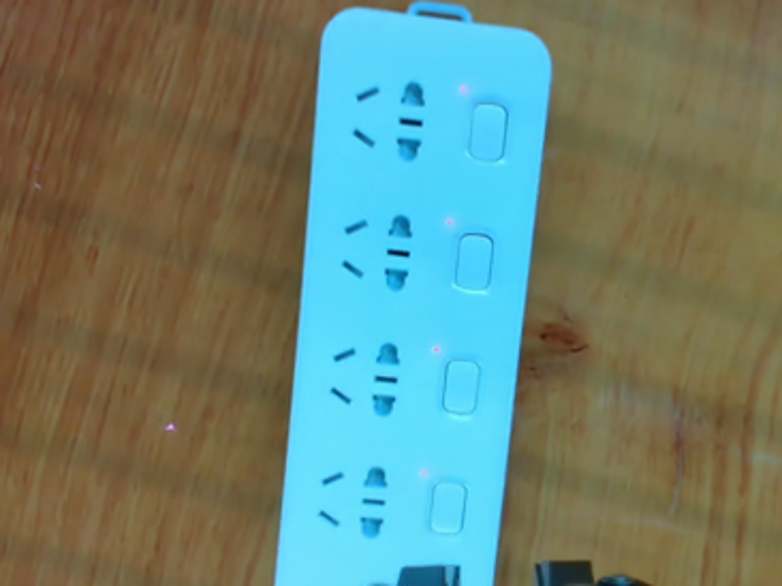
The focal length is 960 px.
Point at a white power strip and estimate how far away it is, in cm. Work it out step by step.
Location: (434, 84)
Opposite edges: (303, 308), (520, 327)
Size in the image = √((520 − 303)² + (327 − 308)²) = 218 px
Real size ≈ 7.2 cm
Distance from the camera = focal length × real size ÷ size in the image = 960 × 7.2 ÷ 218 = 31.7 cm
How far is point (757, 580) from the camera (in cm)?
37.2
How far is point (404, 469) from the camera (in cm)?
32.8
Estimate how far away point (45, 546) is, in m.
0.35
